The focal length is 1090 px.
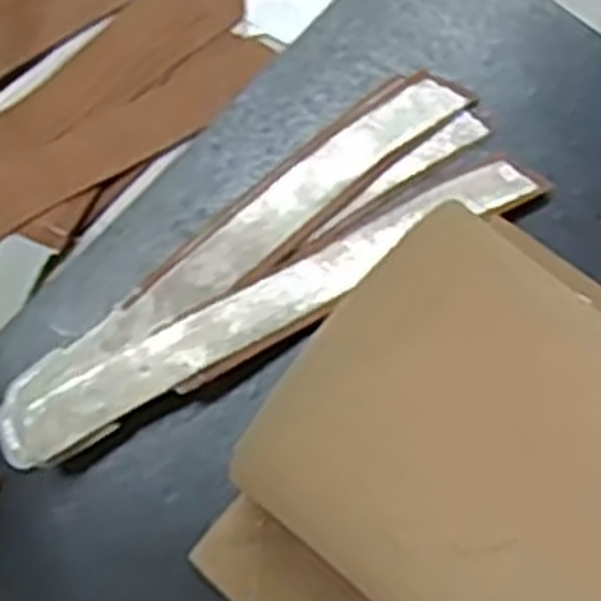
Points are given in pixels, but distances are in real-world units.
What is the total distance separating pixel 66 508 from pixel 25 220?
0.113m

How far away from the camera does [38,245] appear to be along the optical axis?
427mm

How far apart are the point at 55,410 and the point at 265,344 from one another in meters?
0.075

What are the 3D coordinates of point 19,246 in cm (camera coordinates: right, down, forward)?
(-10.9, -2.1, 42.7)

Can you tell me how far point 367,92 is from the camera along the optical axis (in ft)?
1.358

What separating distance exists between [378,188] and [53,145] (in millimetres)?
131

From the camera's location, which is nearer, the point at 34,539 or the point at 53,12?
the point at 34,539

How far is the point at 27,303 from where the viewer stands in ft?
1.397

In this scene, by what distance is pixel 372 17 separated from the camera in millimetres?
421

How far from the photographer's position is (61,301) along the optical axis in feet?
1.352

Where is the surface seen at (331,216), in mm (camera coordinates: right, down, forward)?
(12, -31, 401)

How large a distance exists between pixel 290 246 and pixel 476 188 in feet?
0.237

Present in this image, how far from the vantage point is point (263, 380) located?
400mm

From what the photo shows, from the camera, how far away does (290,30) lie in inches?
17.53

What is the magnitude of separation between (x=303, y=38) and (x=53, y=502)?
0.644 feet

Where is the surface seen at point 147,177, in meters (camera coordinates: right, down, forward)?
(-0.061, -0.049, 0.432)

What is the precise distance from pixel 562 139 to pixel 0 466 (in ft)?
0.773

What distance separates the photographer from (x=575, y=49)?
1.350 feet

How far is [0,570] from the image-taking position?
0.392 m

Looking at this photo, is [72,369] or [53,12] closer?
[72,369]
